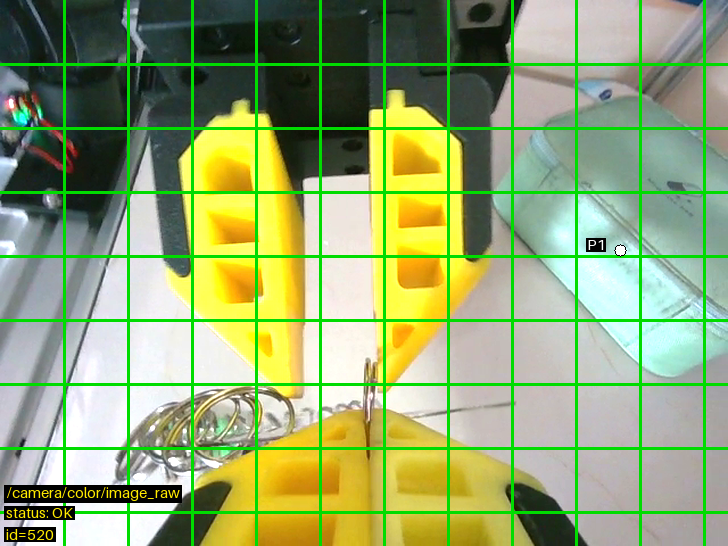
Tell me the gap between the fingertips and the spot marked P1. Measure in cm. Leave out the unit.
35.4
